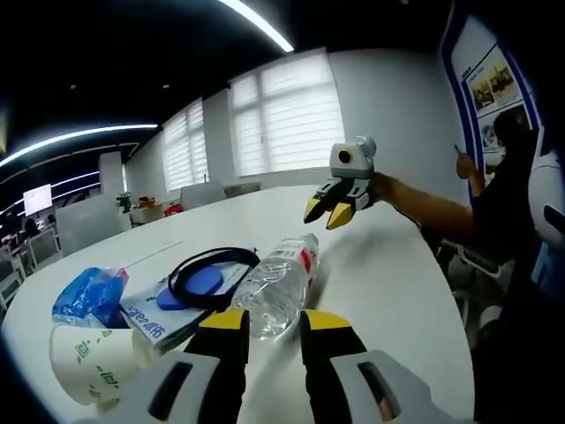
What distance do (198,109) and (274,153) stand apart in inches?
75.47

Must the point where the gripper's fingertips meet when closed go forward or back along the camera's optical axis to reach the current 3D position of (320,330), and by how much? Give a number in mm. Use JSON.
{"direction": "back", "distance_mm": 42}

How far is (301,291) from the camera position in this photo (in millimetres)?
165

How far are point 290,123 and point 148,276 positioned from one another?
242.6 cm

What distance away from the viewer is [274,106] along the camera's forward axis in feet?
7.25

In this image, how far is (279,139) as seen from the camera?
2.33 meters

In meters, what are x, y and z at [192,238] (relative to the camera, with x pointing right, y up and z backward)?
(-0.241, -0.038, -0.469)

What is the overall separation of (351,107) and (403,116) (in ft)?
2.06

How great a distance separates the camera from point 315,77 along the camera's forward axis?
6.015 ft

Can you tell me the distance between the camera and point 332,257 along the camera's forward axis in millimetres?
288

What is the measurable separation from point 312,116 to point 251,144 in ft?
3.26

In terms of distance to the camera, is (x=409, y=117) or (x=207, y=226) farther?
(x=409, y=117)

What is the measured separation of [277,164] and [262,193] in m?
1.24

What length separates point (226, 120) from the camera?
2572 mm

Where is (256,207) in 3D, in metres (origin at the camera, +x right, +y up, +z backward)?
(-0.113, 0.079, -0.838)

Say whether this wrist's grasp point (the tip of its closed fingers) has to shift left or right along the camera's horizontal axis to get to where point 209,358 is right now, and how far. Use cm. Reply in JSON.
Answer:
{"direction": "left", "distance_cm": 2.6}

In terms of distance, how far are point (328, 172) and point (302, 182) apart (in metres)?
0.37

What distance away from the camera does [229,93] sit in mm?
2420

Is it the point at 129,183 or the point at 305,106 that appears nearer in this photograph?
the point at 305,106

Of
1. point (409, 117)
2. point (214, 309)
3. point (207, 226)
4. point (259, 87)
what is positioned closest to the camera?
point (214, 309)

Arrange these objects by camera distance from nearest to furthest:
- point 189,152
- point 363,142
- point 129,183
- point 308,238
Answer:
1. point 308,238
2. point 363,142
3. point 189,152
4. point 129,183

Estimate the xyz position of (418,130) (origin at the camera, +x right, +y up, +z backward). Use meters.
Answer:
(1.531, 1.053, -1.470)

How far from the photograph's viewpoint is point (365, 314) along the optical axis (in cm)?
15.8

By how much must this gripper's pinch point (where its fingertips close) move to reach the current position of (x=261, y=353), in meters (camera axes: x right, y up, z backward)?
(-0.014, -0.057, -0.006)

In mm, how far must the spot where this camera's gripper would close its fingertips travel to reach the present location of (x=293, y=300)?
35

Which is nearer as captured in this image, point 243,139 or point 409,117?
point 409,117

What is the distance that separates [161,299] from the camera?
18.8 centimetres
